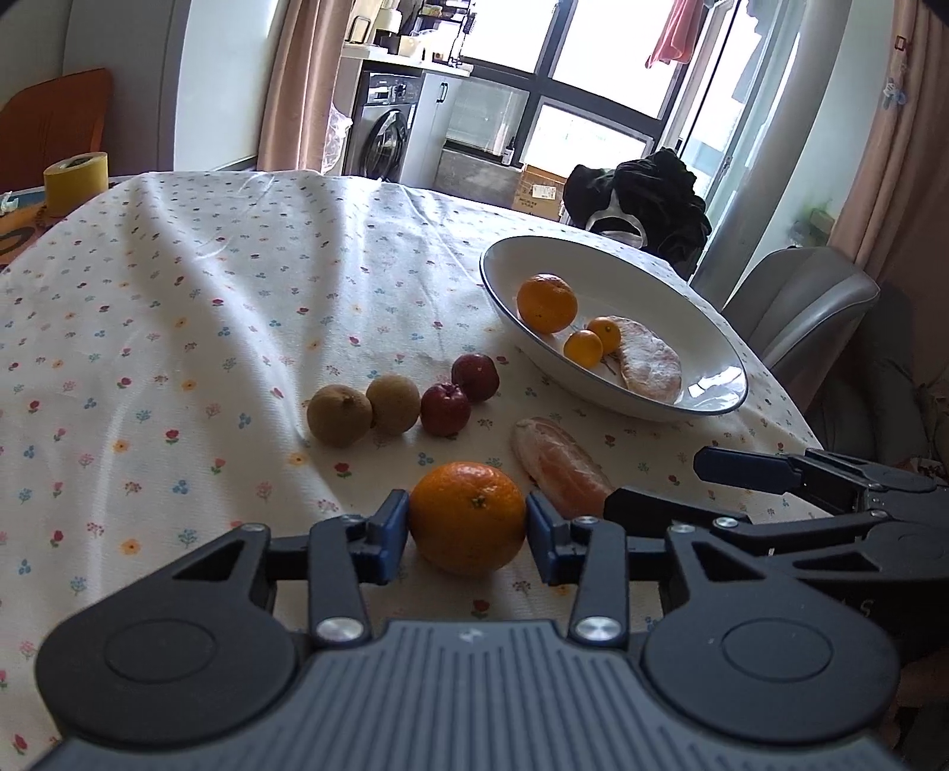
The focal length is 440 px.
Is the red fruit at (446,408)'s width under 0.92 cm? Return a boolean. False
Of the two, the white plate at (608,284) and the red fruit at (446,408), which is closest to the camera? red fruit
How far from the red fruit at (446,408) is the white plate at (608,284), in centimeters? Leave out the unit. 22.4
